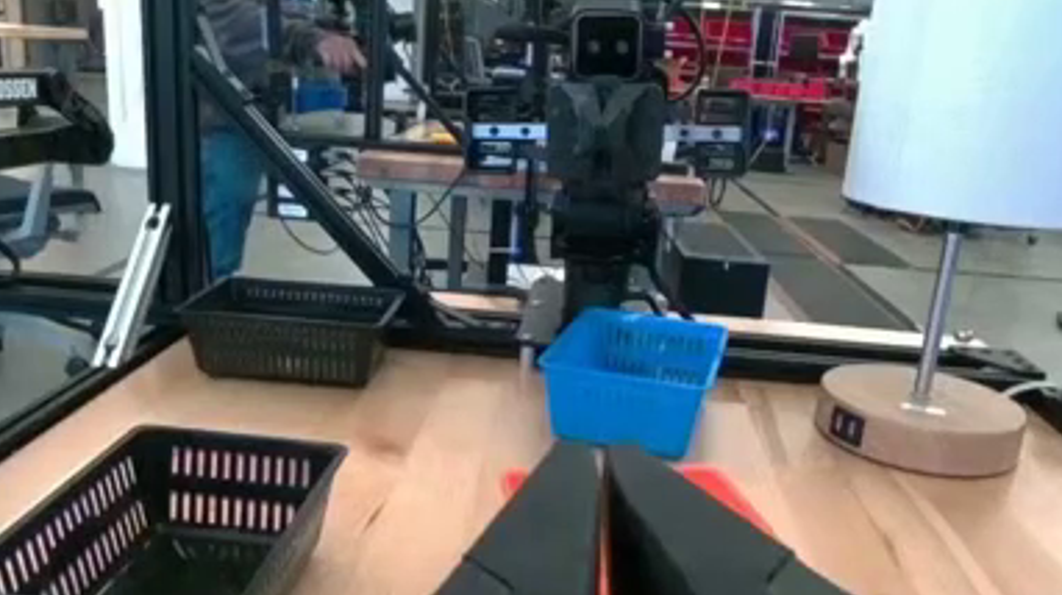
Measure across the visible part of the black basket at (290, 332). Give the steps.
True size ≈ 14.9 cm
Opposite edges: (184, 324), (380, 338)
Size in pixels = √((380 - 184)² + (338 - 324)²) = 196 px
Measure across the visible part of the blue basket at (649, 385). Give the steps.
True size ≈ 10.9 cm
Opposite edges: (540, 362), (704, 393)
Size in pixels = √((704 - 540)² + (393 - 362)²) = 167 px
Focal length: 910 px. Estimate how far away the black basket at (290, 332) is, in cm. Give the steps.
Depth = focal length · true size / size in pixels = 910 · 14.9 / 196 = 69.2 cm
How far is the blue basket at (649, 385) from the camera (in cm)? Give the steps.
Depth = focal length · true size / size in pixels = 910 · 10.9 / 167 = 59.4 cm
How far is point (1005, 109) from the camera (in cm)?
53.8
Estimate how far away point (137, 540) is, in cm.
45.3
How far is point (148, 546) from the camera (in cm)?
45.9
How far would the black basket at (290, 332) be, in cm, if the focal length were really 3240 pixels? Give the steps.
Depth = focal length · true size / size in pixels = 3240 · 14.9 / 196 = 246.3 cm
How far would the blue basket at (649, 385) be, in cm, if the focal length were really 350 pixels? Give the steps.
Depth = focal length · true size / size in pixels = 350 · 10.9 / 167 = 22.8 cm
